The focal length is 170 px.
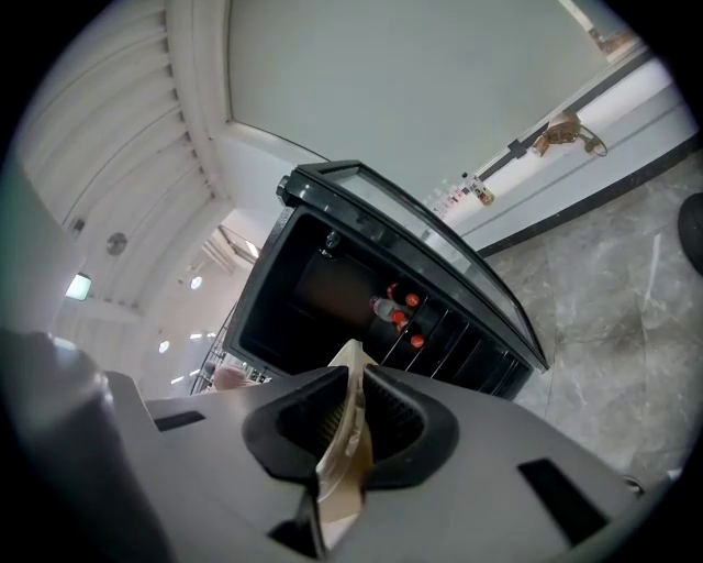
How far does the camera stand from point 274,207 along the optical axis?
1.885 metres

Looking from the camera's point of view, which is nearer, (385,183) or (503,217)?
(385,183)

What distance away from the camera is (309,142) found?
46.77 inches

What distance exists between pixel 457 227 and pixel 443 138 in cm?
62.9

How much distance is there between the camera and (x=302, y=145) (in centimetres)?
123.8

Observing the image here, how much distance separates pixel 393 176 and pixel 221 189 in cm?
246.0

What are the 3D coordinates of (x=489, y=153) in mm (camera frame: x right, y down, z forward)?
(859, -819, 722)

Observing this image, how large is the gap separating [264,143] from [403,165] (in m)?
1.297

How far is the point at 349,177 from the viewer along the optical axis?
43.1 cm

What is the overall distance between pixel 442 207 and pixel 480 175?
1.322ft

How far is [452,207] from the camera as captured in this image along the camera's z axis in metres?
1.182

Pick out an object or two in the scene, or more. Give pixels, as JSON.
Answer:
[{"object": "fridge", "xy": [312, 287]}]

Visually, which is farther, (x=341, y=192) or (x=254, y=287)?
(x=254, y=287)

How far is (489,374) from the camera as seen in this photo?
57.7 centimetres

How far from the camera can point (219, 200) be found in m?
2.089

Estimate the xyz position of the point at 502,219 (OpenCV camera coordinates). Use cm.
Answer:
(97.0, -41.1, 83.9)

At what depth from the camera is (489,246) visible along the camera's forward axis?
1.064 metres

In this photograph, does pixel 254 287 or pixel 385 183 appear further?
pixel 385 183
